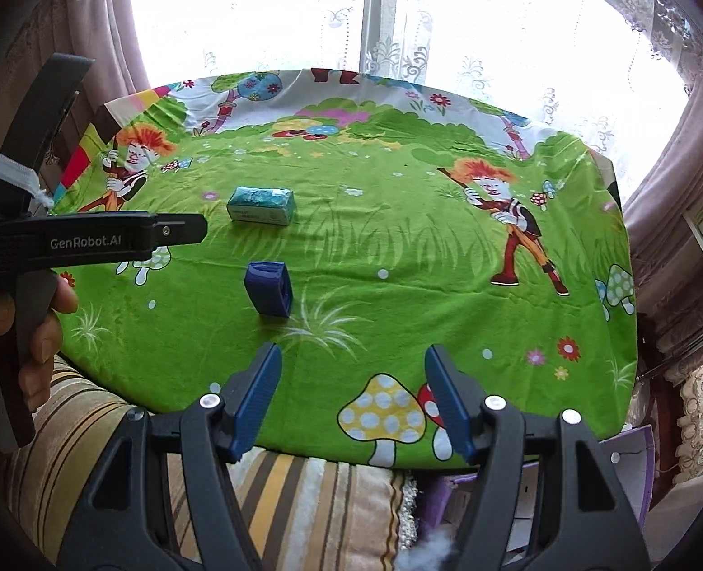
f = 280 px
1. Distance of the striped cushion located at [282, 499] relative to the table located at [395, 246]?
9.6 inches.
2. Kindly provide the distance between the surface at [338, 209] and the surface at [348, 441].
9.3 inches.
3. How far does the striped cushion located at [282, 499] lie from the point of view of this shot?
4.9 inches.
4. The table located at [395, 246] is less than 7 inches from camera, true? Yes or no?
No.
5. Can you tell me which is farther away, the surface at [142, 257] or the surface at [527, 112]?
The surface at [527, 112].
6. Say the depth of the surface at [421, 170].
14.5 inches.
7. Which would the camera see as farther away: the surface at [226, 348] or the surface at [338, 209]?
The surface at [338, 209].
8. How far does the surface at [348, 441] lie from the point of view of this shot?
7.1 inches.
